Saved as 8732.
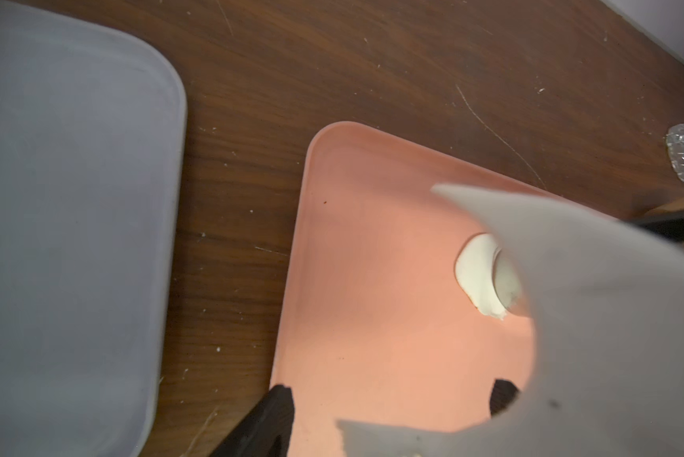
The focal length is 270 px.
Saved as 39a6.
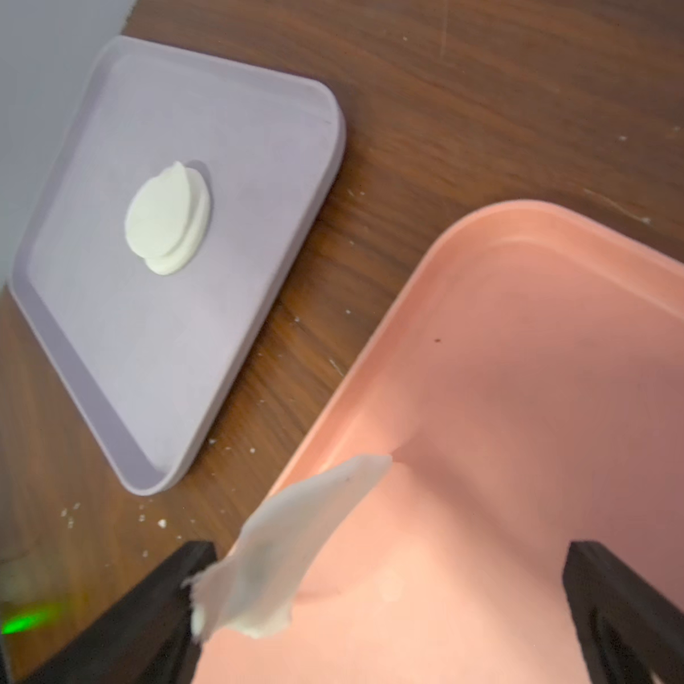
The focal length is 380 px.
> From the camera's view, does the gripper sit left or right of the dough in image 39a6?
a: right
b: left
a
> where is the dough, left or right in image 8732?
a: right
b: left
a
